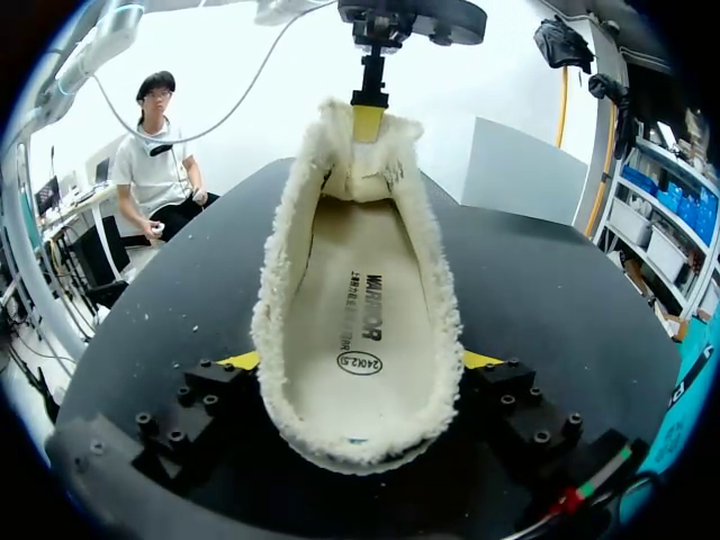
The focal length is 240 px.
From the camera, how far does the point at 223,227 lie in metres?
0.232

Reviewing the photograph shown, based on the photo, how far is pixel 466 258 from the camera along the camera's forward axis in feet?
0.669

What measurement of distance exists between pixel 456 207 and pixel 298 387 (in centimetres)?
31.9

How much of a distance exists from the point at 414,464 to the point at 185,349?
13.4 centimetres

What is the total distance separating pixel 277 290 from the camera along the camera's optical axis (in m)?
0.085

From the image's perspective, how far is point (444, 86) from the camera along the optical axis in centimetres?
98.3

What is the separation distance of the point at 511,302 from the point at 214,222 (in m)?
0.318

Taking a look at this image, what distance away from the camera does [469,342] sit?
126 millimetres

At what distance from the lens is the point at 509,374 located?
6.7 centimetres

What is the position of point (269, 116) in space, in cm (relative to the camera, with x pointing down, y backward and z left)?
(-89.5, -111.3, 54.1)

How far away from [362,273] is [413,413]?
79mm

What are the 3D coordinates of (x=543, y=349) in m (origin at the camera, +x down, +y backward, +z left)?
(0.055, -0.117, -0.123)

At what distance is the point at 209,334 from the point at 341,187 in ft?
0.436

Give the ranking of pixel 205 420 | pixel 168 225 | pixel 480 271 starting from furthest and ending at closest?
1. pixel 168 225
2. pixel 480 271
3. pixel 205 420

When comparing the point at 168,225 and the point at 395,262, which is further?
the point at 168,225

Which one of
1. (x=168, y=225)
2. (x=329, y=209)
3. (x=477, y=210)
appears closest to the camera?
(x=329, y=209)

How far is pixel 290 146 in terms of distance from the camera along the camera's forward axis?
123.5 centimetres

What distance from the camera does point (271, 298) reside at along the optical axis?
83mm

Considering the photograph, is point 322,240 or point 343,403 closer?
point 343,403

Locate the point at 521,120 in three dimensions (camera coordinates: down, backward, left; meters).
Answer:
(-0.962, -1.055, -1.046)

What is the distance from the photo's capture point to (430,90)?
100.4cm

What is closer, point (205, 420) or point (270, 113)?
point (205, 420)
